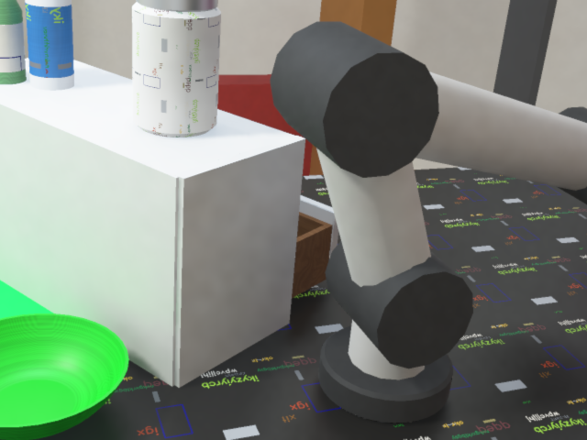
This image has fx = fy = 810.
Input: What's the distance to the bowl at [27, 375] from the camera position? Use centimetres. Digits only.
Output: 83.5
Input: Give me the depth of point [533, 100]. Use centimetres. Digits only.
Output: 258.6
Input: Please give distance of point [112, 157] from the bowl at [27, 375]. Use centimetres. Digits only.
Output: 24.3
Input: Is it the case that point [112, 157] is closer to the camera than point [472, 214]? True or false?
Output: true
